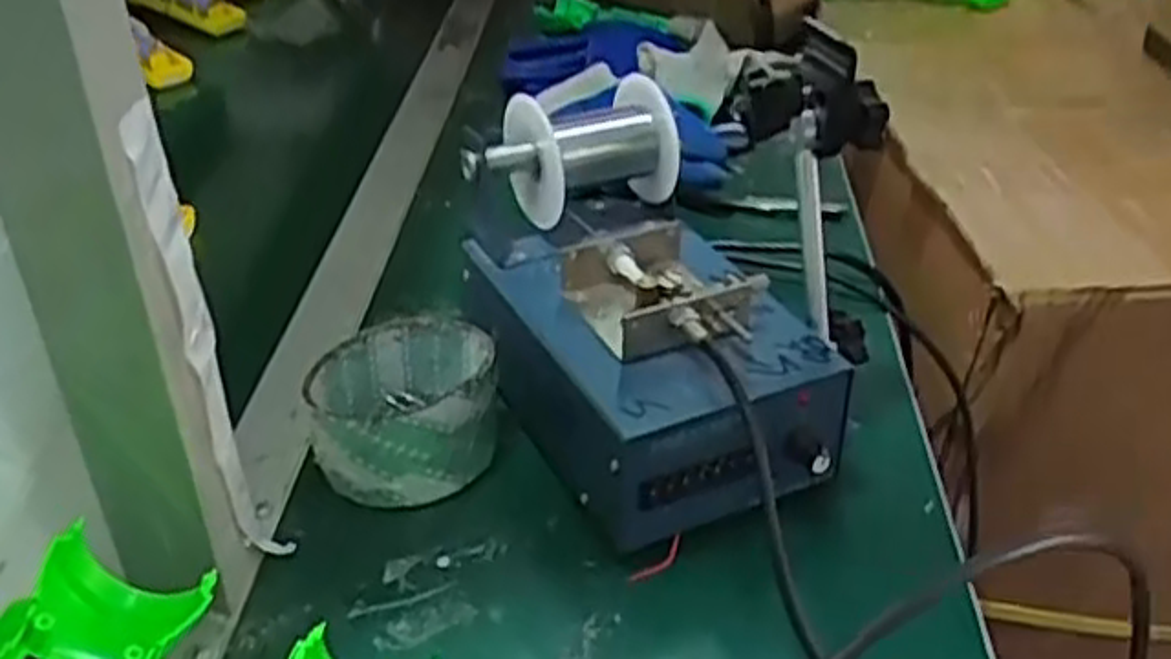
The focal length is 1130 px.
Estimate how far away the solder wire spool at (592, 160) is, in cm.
56.8
